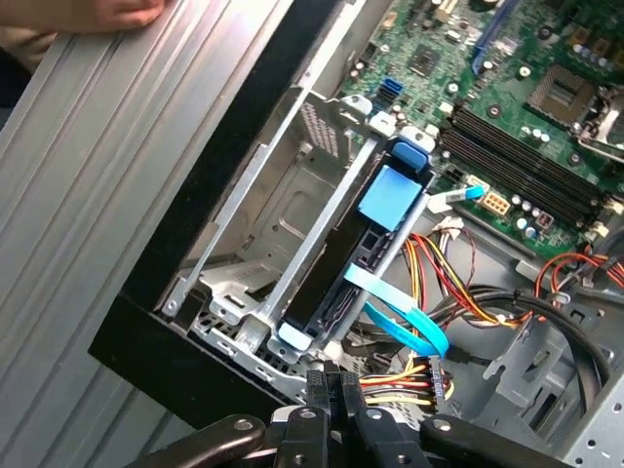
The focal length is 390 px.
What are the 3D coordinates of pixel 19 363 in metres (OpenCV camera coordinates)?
(-0.292, 0.124, 0.381)

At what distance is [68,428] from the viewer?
1.235ft

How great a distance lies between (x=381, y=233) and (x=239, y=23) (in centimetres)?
27.7

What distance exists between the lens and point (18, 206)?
1.249ft

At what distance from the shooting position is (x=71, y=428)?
0.376 metres

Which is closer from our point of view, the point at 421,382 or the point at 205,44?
the point at 421,382

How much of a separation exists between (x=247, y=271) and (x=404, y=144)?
149 mm

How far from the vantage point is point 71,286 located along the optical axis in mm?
376

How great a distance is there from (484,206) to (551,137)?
0.077m

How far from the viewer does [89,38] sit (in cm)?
36.8

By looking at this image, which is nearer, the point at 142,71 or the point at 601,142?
the point at 601,142

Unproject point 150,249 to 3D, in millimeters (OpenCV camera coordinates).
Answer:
(-76, 5, 181)

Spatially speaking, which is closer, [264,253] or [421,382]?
[421,382]

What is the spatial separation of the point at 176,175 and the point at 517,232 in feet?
1.003

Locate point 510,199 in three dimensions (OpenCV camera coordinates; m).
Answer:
(0.162, -0.033, 0.312)

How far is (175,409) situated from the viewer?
182mm

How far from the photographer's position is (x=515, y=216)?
313 millimetres

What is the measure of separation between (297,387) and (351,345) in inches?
4.38

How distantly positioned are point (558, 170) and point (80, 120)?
0.431 meters

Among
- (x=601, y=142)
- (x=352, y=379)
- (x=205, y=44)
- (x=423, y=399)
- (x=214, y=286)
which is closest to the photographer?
(x=352, y=379)

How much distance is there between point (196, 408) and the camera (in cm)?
18.0

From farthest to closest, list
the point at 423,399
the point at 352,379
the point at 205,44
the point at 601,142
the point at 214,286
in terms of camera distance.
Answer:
the point at 205,44
the point at 601,142
the point at 214,286
the point at 423,399
the point at 352,379

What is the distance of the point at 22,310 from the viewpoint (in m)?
0.381
